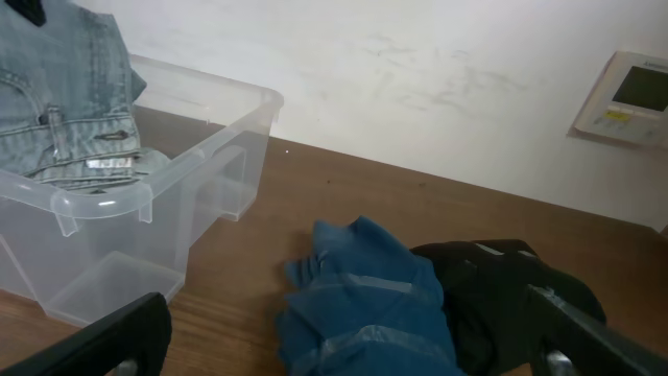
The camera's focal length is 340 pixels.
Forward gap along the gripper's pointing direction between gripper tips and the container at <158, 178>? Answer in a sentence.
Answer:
Moving straight along its axis, the tool tip reaches the level of the container at <158, 178> after 4.2 inches.
